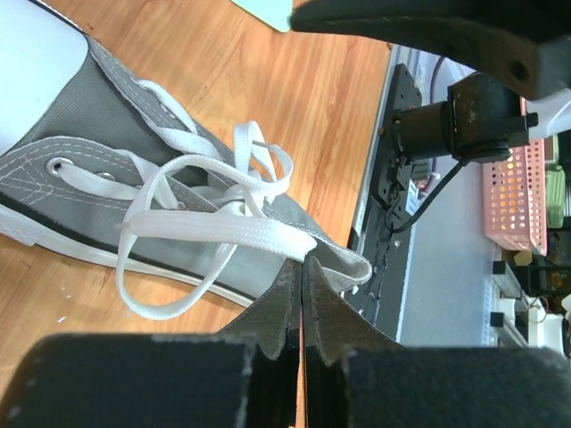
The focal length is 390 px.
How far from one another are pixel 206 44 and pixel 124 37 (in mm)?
60

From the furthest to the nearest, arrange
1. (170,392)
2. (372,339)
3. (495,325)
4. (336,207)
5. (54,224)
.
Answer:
1. (495,325)
2. (336,207)
3. (54,224)
4. (372,339)
5. (170,392)

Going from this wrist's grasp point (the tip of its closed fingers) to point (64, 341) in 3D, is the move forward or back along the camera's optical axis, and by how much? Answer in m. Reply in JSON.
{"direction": "back", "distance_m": 0.113}

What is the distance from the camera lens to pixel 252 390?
3.2 cm

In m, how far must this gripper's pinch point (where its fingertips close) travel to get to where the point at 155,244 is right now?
0.081

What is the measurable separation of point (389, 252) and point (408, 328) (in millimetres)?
102

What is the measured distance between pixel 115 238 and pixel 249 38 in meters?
0.193

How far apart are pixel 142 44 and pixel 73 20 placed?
3.7 cm

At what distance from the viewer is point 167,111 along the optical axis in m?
0.176

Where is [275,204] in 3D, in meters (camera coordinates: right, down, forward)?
(-0.006, -0.005, 0.223)

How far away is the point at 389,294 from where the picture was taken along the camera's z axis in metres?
0.427

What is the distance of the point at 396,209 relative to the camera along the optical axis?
17.49 inches

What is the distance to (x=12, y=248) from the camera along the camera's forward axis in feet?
0.575

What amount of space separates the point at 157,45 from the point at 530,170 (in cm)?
73.4

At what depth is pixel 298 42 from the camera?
0.342 metres

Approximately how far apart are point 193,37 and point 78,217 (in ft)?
0.494

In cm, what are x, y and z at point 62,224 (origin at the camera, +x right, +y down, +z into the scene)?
(-9.3, 0.4, 16.5)

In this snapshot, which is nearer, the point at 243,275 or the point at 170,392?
the point at 170,392

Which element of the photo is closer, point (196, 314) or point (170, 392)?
point (170, 392)

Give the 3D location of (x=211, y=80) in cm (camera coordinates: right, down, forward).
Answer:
(-5.0, -9.1, 26.6)

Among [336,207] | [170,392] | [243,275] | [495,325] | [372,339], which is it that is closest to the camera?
[170,392]

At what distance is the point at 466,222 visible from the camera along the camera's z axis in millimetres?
661

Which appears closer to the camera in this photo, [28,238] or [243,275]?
[28,238]

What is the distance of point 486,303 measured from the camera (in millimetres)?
720

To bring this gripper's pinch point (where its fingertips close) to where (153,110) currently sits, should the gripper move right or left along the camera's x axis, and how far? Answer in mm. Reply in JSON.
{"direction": "left", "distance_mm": 63}

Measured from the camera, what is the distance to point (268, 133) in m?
0.303

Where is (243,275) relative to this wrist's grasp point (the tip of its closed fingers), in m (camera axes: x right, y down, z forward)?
(-0.031, 0.017, 0.076)
